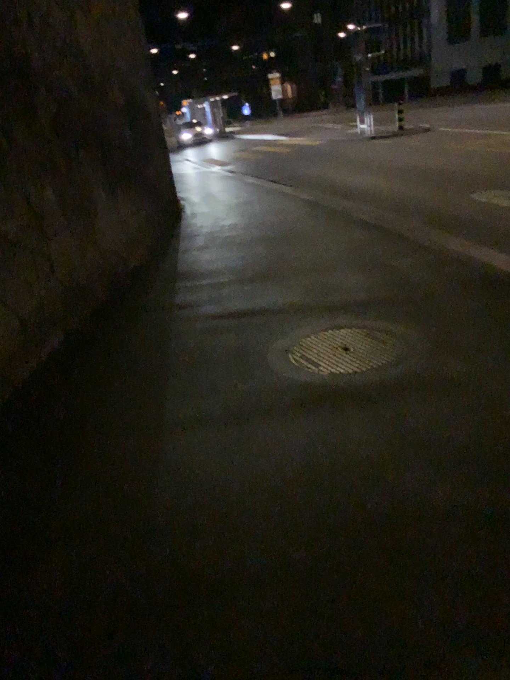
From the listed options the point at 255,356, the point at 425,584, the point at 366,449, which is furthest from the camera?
the point at 255,356

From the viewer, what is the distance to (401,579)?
177 centimetres

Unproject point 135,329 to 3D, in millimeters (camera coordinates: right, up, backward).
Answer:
(-904, 24, -4254)

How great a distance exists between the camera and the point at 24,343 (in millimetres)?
3668

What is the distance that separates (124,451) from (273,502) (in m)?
0.85

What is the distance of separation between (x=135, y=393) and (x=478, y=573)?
2093mm

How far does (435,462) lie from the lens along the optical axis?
7.58ft

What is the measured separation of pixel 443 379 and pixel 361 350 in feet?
1.99

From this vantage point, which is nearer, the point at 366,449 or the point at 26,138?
the point at 366,449

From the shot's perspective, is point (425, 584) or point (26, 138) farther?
point (26, 138)

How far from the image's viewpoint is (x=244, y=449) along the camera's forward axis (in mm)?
2570

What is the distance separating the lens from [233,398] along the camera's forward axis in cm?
306

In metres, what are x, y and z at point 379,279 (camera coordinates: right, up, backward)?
(1.07, 0.46, -4.75)

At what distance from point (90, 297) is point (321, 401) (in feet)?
8.60

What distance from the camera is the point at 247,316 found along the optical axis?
168 inches

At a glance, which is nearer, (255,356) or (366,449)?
(366,449)

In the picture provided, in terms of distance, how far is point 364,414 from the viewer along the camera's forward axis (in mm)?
2756

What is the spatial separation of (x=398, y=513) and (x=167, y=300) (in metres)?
3.21

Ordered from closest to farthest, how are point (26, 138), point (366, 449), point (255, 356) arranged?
1. point (366, 449)
2. point (255, 356)
3. point (26, 138)

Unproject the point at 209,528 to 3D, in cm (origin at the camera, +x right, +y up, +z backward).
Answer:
(-17, -74, -210)

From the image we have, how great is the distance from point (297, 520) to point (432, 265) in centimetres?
345

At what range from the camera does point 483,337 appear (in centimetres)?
347

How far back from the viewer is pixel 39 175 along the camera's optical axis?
4.17m
